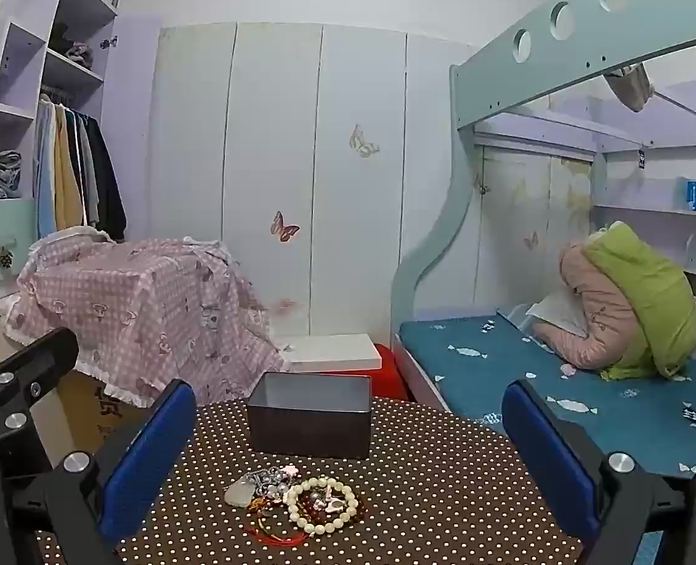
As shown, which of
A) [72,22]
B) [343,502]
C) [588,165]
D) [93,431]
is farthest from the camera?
[588,165]

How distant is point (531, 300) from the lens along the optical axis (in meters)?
1.84

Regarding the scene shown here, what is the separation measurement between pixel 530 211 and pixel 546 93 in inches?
36.54

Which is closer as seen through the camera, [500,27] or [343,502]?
[343,502]

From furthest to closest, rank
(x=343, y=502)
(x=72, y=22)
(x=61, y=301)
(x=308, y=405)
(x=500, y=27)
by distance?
(x=500, y=27) → (x=72, y=22) → (x=61, y=301) → (x=308, y=405) → (x=343, y=502)

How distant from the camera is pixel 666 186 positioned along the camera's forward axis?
4.120ft

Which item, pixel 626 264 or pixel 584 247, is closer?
pixel 626 264

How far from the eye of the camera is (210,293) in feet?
4.09

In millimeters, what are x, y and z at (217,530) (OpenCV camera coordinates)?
(-123, 235, 288)

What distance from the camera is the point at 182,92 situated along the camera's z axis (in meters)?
1.44

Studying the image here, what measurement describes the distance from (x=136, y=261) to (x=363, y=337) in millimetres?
1055

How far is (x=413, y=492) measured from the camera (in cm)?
35.4

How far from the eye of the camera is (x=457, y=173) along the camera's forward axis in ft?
5.43

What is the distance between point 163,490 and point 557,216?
2.03 meters

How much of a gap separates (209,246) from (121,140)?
26.56 inches

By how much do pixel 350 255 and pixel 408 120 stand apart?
2.201 ft

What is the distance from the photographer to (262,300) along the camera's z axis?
1.69 m

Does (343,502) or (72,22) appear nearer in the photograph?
(343,502)

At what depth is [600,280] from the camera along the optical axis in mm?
1195

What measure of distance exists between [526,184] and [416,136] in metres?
0.62

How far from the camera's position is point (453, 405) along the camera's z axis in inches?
42.19

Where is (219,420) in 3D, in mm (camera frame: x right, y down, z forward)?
(-179, 193, 488)

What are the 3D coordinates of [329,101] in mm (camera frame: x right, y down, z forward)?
(-83, -798, 1549)
